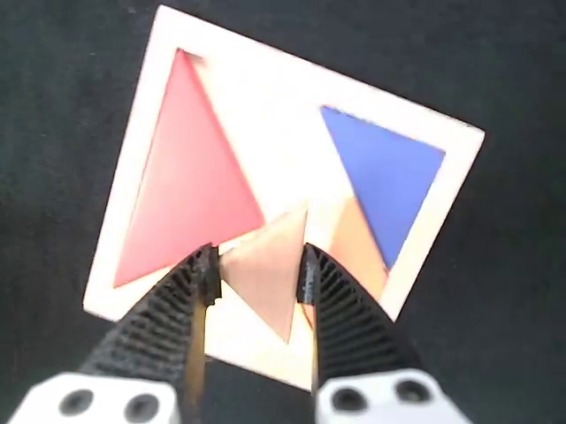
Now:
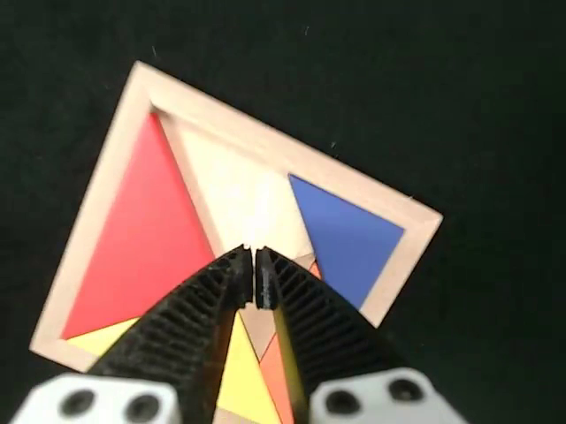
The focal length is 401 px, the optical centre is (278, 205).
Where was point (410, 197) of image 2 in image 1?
[449, 117]
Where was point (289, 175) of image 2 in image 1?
[321, 106]
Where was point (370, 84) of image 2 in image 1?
out of view
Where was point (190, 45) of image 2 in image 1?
out of view
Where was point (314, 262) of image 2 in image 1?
[354, 197]
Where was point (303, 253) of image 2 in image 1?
[342, 189]
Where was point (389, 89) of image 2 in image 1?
out of view
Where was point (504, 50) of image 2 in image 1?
out of view
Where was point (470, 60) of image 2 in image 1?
out of view
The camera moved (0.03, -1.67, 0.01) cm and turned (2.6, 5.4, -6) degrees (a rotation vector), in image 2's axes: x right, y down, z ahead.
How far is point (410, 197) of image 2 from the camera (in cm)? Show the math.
Match in image 1: (449, 117)
Lens distortion: small
Without the rotation = (449, 117) rotated by (-2.6, -5.4, 6) degrees = (412, 154)
Shift in y = 154 − 197 = -43 px
Pixels from centre = 154 − 205 = -51 px
Depth = (focal length × move down − pixels from centre × move ahead) / shift = (401 × (-1.67) − (-51) × 0.01) / (-43) = (-669.67 − (-0.51)) / (-43) = -669.16 / (-43) = 15.6 cm
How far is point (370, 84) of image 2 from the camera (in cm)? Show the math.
Match in image 1: out of view, so can't triangulate
Estimated depth ≈ 15.2 cm
